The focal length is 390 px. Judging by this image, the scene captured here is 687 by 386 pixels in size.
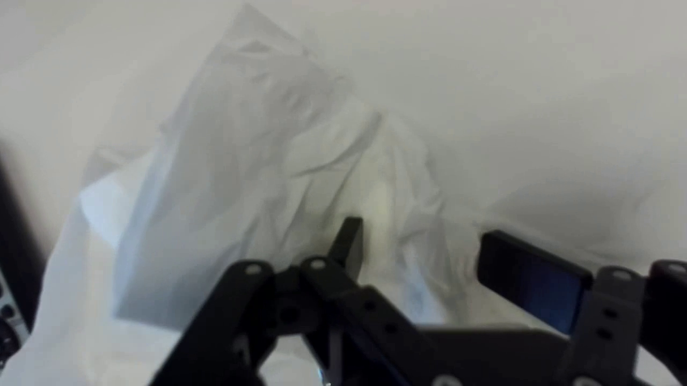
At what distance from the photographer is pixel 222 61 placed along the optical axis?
15.7 centimetres

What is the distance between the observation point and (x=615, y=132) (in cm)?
14.0

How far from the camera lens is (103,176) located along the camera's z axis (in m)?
0.183

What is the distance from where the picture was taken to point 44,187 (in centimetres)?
19.4

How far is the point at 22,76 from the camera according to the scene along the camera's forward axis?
183mm

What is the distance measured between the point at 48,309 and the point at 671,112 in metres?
0.256

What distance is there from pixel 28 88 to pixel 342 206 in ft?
0.521

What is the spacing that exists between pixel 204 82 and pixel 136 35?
0.134ft

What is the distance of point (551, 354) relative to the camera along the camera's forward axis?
0.086 metres

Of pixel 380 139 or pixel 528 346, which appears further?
pixel 380 139

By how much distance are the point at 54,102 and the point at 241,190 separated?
0.108 meters

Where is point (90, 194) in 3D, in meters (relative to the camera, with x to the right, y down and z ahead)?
(-0.106, 0.000, 0.164)

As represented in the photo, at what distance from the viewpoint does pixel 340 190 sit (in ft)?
0.514

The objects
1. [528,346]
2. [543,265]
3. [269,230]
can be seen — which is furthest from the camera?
[269,230]

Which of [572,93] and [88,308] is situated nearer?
[572,93]

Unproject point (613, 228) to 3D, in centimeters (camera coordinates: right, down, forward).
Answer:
(9.9, 1.3, 14.6)

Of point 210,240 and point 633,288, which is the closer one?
point 633,288

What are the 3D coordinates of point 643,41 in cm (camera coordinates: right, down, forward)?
(10.0, -5.2, 13.3)

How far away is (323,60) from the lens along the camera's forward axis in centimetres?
15.5

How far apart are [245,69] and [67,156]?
0.339 feet

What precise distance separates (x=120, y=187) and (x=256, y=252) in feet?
0.216

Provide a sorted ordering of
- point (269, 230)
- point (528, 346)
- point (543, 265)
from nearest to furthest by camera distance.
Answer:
point (528, 346) → point (543, 265) → point (269, 230)

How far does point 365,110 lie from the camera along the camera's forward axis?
15.2 centimetres
